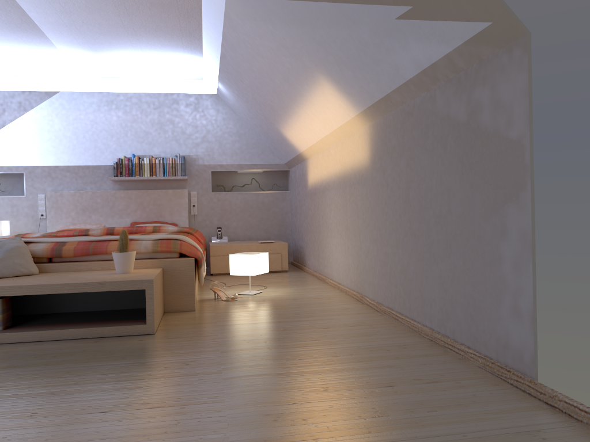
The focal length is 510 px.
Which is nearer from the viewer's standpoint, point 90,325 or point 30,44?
point 90,325

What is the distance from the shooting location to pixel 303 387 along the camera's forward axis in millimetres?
1890

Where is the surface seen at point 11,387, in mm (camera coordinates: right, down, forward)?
(-1095, 645, 1976)

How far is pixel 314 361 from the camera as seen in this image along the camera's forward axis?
87.7 inches

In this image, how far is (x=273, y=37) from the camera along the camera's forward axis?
354 cm

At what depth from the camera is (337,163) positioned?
427 centimetres

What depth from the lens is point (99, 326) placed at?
2.81 meters

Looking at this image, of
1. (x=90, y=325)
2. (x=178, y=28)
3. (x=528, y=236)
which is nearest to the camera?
(x=528, y=236)

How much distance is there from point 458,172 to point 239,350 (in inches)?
51.1

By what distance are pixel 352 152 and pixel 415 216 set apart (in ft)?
4.04

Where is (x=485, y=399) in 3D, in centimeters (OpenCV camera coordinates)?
(64, 60, 172)

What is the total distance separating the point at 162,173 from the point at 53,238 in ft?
8.14

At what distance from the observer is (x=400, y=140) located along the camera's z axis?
290cm

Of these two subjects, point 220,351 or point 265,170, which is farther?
point 265,170

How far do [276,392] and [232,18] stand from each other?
2.99 meters

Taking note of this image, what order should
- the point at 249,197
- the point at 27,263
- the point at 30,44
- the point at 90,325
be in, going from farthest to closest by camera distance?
the point at 249,197
the point at 30,44
the point at 27,263
the point at 90,325

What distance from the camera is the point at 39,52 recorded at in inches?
207

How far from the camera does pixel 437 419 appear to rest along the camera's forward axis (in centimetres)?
156

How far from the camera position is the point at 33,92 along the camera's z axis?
6116mm

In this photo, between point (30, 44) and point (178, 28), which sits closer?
point (178, 28)

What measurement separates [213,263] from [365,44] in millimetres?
3461

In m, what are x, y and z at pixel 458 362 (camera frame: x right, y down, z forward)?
(0.69, 0.59, 2.15)

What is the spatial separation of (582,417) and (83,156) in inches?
235
